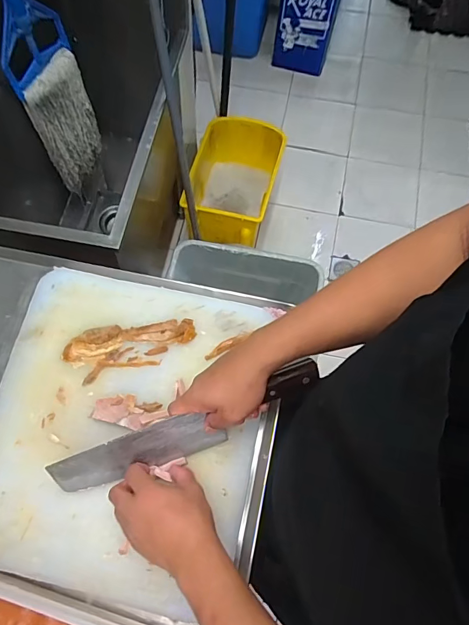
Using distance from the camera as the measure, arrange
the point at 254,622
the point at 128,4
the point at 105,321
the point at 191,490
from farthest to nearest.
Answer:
the point at 128,4 → the point at 105,321 → the point at 191,490 → the point at 254,622

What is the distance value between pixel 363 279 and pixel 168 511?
0.973 ft

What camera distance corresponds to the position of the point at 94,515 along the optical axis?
44.5 cm

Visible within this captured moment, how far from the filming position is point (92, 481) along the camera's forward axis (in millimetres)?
455

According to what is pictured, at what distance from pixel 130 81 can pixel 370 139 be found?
3.475 ft

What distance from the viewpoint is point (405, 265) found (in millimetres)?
384

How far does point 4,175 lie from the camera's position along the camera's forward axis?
1082 millimetres

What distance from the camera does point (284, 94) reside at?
6.318ft

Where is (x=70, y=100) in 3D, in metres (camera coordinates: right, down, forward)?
(-0.395, -0.492, 1.004)

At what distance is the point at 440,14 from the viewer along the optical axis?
2.123 m

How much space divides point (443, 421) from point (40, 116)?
3.526ft

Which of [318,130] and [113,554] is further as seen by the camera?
[318,130]

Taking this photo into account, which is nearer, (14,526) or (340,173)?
(14,526)

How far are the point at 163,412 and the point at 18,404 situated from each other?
0.620 ft

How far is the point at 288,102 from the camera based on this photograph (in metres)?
1.907

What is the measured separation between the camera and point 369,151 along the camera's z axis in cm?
181.5

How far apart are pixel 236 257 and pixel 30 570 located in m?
0.821

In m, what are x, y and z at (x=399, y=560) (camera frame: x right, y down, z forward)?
(0.079, 0.121, 0.187)

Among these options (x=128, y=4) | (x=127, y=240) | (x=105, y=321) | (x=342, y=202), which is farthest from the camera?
(x=342, y=202)

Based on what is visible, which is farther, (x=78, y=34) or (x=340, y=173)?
(x=340, y=173)

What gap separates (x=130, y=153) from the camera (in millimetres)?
1377

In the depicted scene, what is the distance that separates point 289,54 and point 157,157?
1005 millimetres

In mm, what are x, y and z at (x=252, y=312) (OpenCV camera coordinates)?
(22, 5, 567)
